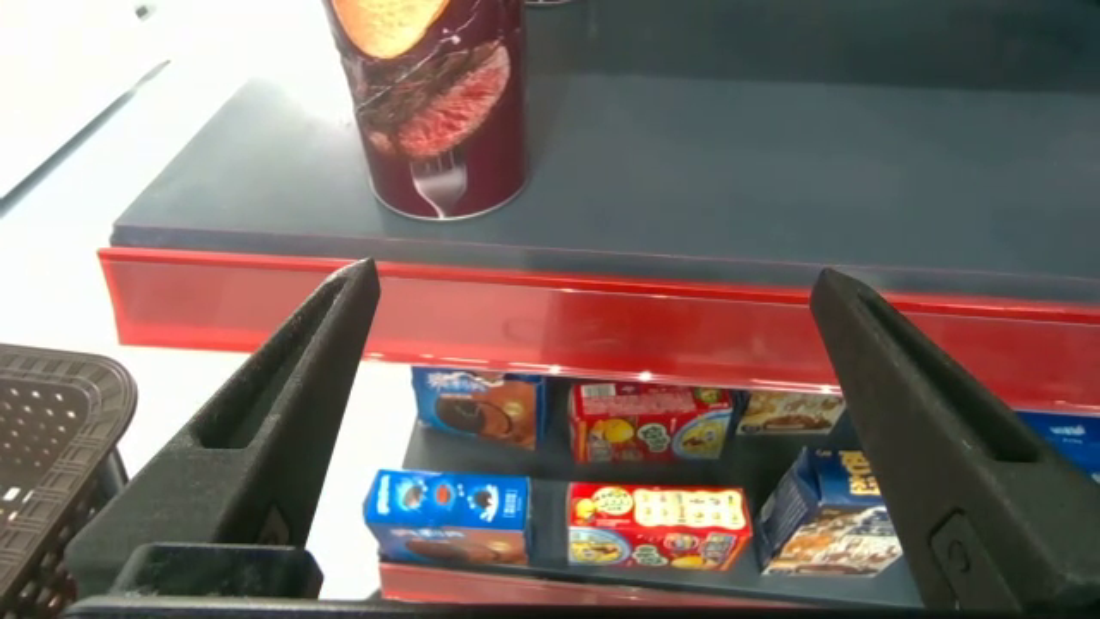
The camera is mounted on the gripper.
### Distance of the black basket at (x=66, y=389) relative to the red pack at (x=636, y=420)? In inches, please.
17.4

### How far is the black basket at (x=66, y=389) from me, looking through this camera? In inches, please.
9.9

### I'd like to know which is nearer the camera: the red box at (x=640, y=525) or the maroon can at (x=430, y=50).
maroon can

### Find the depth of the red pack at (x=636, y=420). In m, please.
0.561

